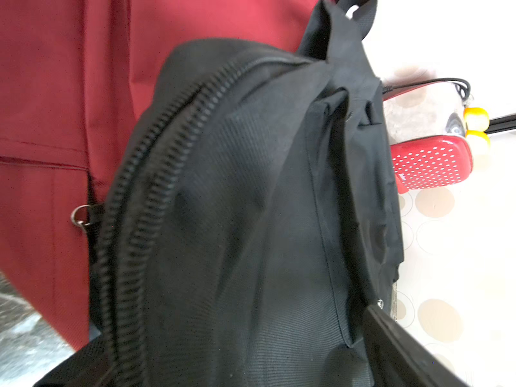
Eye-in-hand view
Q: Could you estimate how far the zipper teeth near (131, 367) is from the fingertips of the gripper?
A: Roughly 50 mm.
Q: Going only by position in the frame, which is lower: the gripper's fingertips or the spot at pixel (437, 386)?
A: The spot at pixel (437, 386).
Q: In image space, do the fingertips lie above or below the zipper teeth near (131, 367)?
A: Above.
